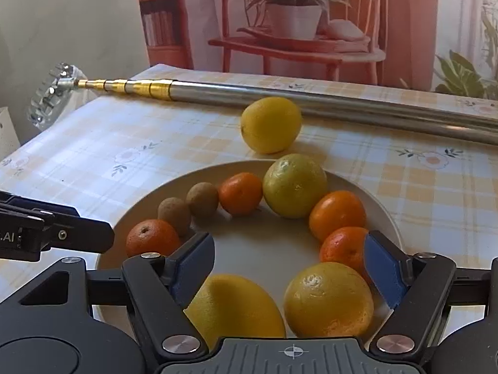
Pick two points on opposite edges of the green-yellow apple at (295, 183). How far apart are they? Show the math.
Physical span ≈ 4.8 cm
Endpoints: (273, 211), (315, 159)
Apparent span = √((315 − 273)² + (211 − 159)²) = 67 px
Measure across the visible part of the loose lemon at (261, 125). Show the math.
Physical span ≈ 5.9 cm
Endpoints: (239, 125), (301, 125)
Apparent span = 301 − 239 = 62 px
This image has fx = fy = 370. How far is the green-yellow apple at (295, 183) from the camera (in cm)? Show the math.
Depth = focal length × physical span ÷ apparent span = 370 × 4.8 ÷ 67 = 26.5 cm
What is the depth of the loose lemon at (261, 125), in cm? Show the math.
Depth = focal length × physical span ÷ apparent span = 370 × 5.9 ÷ 62 = 35.2 cm
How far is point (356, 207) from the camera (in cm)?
23.6
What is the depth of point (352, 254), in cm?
20.2
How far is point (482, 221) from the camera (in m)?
0.258
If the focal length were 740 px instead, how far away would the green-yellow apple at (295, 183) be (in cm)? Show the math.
Depth = focal length × physical span ÷ apparent span = 740 × 4.8 ÷ 67 = 53.0 cm
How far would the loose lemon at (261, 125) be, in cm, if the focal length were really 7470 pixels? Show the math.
Depth = focal length × physical span ÷ apparent span = 7470 × 5.9 ÷ 62 = 710.9 cm
